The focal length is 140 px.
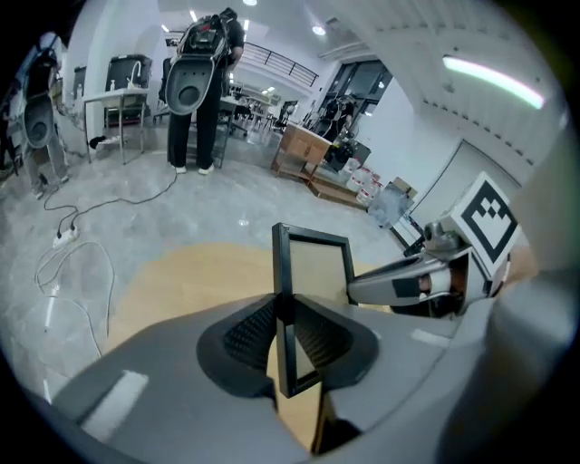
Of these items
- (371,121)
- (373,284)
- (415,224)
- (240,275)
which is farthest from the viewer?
(371,121)

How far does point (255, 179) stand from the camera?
1621 millimetres

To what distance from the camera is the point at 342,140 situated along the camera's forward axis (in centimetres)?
297.7

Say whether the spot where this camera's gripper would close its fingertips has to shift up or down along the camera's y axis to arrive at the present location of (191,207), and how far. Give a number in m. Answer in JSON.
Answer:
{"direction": "up", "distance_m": 0.238}

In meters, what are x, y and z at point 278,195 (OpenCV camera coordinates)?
(-0.113, -0.427, 1.589)

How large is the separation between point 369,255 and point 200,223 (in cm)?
178.4

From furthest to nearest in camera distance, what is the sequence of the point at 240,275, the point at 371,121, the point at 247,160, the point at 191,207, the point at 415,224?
the point at 371,121 → the point at 415,224 → the point at 247,160 → the point at 191,207 → the point at 240,275

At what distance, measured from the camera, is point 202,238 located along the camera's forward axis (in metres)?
0.790

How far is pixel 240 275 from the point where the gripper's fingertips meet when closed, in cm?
19.4

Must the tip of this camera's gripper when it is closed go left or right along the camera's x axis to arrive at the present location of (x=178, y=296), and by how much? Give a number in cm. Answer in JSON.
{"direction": "left", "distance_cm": 19.9}

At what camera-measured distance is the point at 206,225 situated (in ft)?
2.854

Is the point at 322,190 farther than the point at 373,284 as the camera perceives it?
Yes

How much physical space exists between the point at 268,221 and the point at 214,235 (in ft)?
1.559

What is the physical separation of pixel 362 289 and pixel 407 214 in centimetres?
343.3

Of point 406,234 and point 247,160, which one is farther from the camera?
point 406,234

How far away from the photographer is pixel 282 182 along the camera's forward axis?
1.895 m

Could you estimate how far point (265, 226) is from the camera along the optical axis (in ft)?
3.660

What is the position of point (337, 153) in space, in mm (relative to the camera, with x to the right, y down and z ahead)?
(1300, -2045, 3199)

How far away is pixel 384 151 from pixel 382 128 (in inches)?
28.08

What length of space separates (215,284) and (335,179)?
2872mm

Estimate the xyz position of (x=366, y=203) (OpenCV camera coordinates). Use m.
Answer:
(1.661, -0.588, 2.635)

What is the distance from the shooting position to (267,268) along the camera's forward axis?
309 millimetres

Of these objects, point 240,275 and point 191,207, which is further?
point 191,207

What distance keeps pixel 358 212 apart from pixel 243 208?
2178 mm

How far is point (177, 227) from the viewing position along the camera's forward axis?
2.456 feet

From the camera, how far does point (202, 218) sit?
2.923 feet

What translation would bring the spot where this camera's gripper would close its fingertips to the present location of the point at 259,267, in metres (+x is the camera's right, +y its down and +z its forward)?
(-0.073, 0.030, 0.190)
